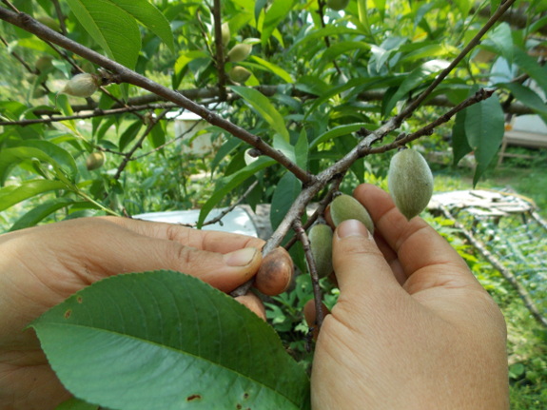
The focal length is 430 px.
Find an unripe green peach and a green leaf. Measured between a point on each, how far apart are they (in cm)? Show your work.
Unripe green peach: at (410, 182), depth ≈ 22.8 cm
Green leaf: at (484, 132), depth ≈ 24.7 cm
Difference in the image plane ≈ 5.6 cm
Depth difference = 24.7 − 22.8 = 1.9 cm
Straight-line distance = √(difference in the image plane² + depth difference²) = √(5.6² + 1.9²) = 5.9 cm
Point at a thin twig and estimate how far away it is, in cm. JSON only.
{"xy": [311, 273], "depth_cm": 18.6}
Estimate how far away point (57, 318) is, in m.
0.146
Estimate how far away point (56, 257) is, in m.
0.215
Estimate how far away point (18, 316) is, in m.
0.208
